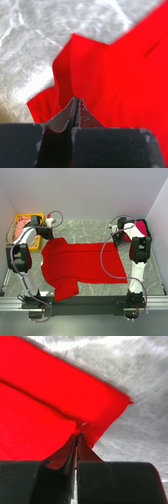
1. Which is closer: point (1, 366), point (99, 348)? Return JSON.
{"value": "point (99, 348)"}
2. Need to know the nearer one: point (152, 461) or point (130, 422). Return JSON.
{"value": "point (130, 422)"}
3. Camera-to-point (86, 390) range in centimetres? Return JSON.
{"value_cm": 13.4}
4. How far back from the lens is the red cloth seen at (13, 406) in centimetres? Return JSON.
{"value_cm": 16.6}
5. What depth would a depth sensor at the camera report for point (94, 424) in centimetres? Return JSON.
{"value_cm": 15.5}
